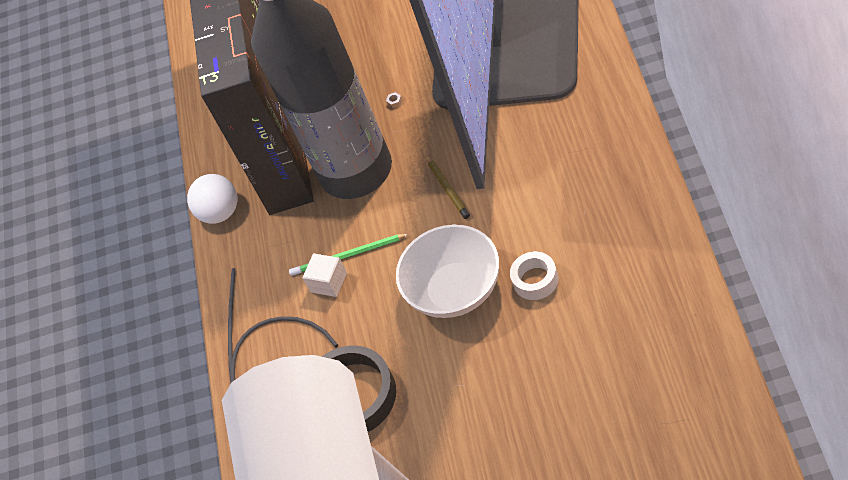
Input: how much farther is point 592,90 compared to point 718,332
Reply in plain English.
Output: About 0.7 ft further away.
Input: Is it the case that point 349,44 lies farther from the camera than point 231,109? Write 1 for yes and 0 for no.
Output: 1
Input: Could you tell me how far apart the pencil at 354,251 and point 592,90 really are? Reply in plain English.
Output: 1.1 ft
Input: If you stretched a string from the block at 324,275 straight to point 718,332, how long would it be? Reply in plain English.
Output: approx 1.4 ft
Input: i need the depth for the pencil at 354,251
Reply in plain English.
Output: It's 5.1 ft away.
